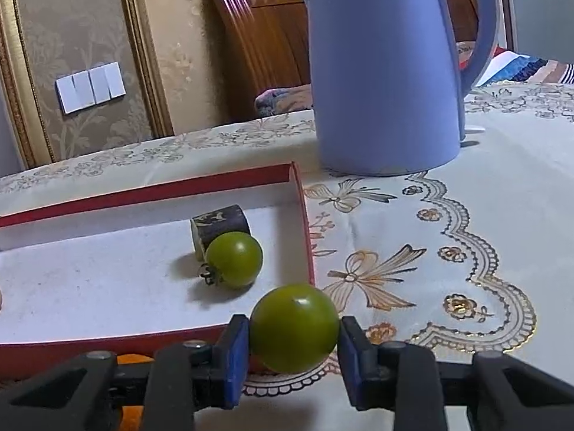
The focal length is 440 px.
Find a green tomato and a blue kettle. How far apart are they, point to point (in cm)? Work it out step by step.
Green tomato: at (294, 324), depth ≈ 12.9 cm
Blue kettle: at (389, 81), depth ≈ 36.8 cm
Difference across the image ≈ 17.2 cm
Depth difference = 36.8 - 12.9 = 23.9 cm
Total distance = √(difference across the image² + depth difference²) = √(17.2² + 23.9²) = 29.4 cm
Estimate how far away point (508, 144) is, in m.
0.415
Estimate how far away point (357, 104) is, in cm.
38.3
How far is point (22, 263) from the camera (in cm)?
34.2
